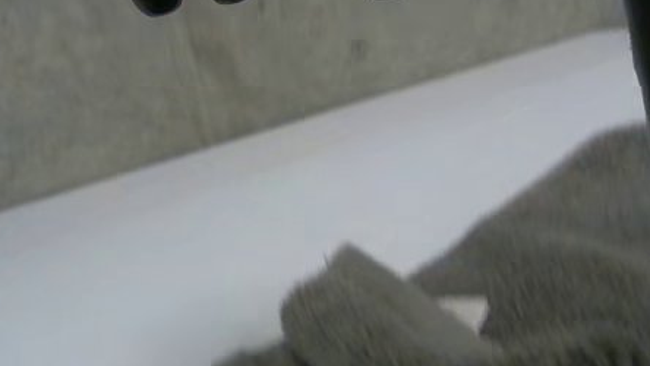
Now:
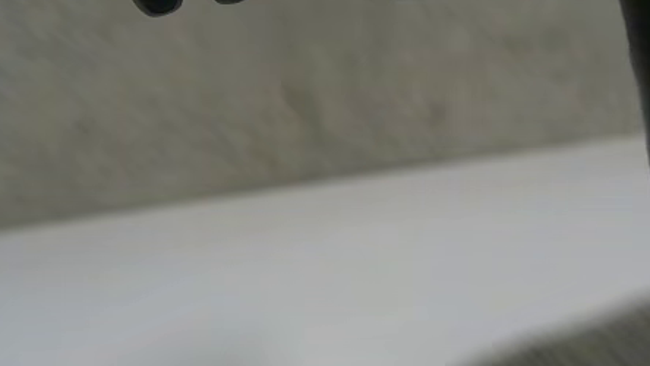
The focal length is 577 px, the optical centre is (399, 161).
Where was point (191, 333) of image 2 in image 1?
[118, 301]
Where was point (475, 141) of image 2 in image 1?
[403, 72]
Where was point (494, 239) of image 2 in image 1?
[425, 162]
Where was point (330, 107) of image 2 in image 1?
[246, 57]
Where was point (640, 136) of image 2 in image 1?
[568, 45]
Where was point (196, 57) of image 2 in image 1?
[92, 24]
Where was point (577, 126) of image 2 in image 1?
[504, 43]
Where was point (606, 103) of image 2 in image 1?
[530, 15]
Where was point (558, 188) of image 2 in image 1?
[488, 105]
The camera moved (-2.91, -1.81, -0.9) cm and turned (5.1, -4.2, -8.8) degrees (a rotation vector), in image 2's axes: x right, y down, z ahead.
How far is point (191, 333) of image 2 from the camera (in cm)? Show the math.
Match in image 1: (118, 301)
Lens distortion: small
Without the rotation = (118, 301) rotated by (-5.1, 4.2, 8.8) degrees = (141, 309)
Shift in x = 141 - 191 = -50 px
Pixels from centre = 141 - 399 = -258 px
Depth = (focal length * move right - pixels from centre * move ahead) / shift = (577 * (-2.91) - (-258) * (-0.9)) / (-50) = (-1679.07 - 232.2) / (-50) = -1911.27 / (-50) = 38.2 cm
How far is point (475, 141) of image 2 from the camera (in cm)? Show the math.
Match in image 1: (403, 72)
Lens distortion: small
Without the rotation = (403, 72) rotated by (-5.1, 4.2, 8.8) degrees = (455, 128)
Shift in x = 455 - 475 = -20 px
Pixels from centre = 455 - 399 = 56 px
Depth = (focal length * move right - pixels from centre * move ahead) / shift = (577 * (-2.91) - 56 * (-0.9)) / (-20) = (-1679.07 - (-50.4)) / (-20) = -1628.67 / (-20) = 81.4 cm
